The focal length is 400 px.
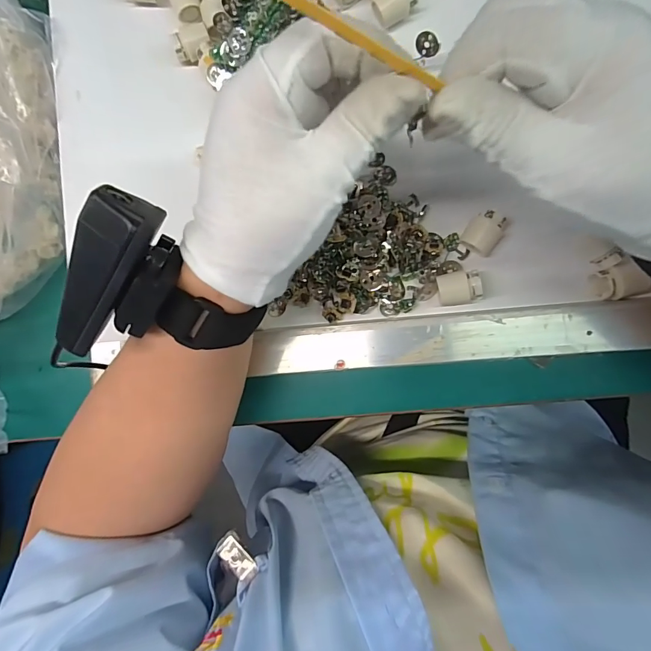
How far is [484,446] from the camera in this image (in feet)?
0.938

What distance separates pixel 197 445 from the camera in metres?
0.242

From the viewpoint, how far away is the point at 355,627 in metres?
0.183

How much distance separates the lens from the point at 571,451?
1.006 ft

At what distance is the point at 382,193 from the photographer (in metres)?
0.266

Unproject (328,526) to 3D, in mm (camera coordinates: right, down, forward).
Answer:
(2, 109, 228)

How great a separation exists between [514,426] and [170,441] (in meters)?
0.255

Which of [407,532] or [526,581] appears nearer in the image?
[526,581]

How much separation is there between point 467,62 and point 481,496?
0.213 metres

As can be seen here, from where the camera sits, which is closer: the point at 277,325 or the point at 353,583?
the point at 353,583

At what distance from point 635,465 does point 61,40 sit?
49.9cm

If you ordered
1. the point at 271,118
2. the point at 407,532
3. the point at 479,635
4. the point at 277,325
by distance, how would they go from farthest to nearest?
the point at 277,325
the point at 407,532
the point at 479,635
the point at 271,118

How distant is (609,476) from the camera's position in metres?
0.262

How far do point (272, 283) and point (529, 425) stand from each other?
26.9 centimetres

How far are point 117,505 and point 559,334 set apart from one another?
27.4 centimetres

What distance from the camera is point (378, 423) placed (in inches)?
15.88

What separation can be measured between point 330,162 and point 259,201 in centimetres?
3.1

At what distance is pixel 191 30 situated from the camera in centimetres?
26.5

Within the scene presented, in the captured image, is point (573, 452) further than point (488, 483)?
Yes

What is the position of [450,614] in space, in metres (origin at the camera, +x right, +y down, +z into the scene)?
(0.056, 0.128, 0.189)

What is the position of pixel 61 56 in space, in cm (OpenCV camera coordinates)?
(-18.8, -19.3, 27.1)

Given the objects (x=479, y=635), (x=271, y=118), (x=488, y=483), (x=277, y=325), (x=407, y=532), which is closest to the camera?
(x=271, y=118)

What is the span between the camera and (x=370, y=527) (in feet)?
0.716
